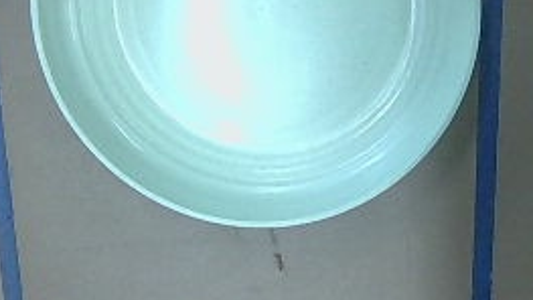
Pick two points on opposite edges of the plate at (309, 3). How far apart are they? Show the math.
Physical size ~ 19.7 cm
Edges: (33, 3), (479, 3)
Size in pixels = 479 - 33 = 446 px
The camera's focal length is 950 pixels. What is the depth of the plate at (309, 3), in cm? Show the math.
Distance from the camera = focal length * physical size / size in pixels = 950 * 19.7 / 446 = 42.0 cm
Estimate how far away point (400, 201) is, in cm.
46.6
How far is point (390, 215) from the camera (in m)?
0.47
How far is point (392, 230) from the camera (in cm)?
47.0
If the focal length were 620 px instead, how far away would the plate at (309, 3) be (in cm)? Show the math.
Distance from the camera = focal length * physical size / size in pixels = 620 * 19.7 / 446 = 27.4 cm
